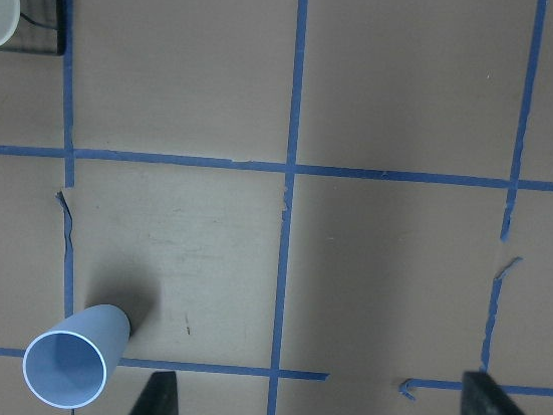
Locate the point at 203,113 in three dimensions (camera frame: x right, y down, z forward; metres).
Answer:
(-0.077, -0.099, 0.492)

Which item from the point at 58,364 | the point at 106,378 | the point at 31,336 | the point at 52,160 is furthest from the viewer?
the point at 31,336

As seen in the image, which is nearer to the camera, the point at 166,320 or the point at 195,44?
the point at 195,44

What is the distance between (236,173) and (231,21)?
0.505 feet

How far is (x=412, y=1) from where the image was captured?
0.470 metres

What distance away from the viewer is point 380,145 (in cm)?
49.2

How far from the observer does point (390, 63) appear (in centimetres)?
47.9

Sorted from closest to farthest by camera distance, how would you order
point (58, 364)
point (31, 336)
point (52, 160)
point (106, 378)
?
1. point (106, 378)
2. point (58, 364)
3. point (52, 160)
4. point (31, 336)

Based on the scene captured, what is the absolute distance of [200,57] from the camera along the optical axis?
483 millimetres

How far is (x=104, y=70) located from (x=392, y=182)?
32.4cm

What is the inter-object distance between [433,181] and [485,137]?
7.0 cm

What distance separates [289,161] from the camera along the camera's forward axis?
0.497 m

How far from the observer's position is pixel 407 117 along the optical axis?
487 millimetres

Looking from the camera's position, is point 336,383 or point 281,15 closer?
point 281,15

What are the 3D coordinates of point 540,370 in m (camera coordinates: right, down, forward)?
(0.302, 0.186, 0.526)

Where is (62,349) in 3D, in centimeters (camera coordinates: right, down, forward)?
(-22.1, 14.7, 48.0)

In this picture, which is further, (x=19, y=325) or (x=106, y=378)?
(x=19, y=325)

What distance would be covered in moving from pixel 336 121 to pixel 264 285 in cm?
19.6

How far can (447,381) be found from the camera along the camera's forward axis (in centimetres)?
53.0

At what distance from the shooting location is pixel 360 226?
50.6 centimetres

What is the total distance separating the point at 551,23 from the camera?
0.470 m

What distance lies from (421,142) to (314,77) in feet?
0.428

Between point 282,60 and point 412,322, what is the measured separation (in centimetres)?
31.8
